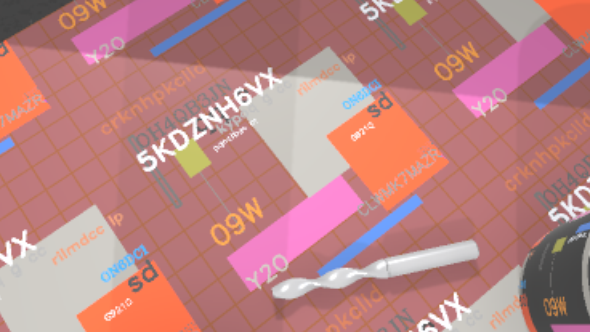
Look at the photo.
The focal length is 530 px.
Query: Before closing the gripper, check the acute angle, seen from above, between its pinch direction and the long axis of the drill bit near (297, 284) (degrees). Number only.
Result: 13
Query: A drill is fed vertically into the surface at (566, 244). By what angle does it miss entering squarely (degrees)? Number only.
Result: 88
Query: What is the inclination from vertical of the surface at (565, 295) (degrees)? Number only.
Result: 1
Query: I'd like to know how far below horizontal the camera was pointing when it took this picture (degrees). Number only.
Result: 73
